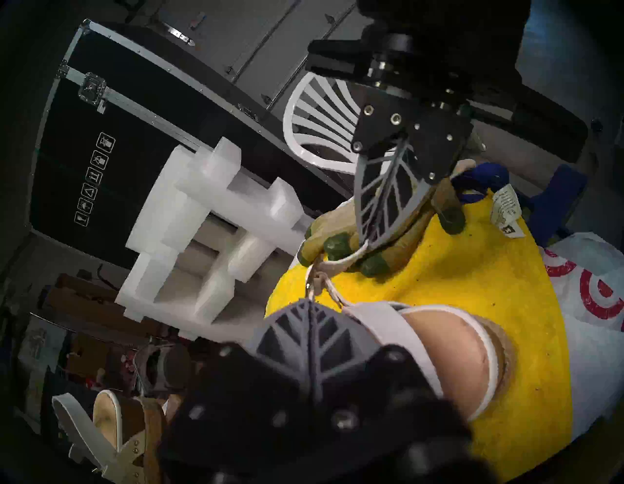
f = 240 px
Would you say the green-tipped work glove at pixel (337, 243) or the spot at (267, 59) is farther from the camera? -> The more distant is the spot at (267, 59).
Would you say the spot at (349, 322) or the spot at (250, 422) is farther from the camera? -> The more distant is the spot at (349, 322).
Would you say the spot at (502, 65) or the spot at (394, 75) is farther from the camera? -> The more distant is the spot at (394, 75).
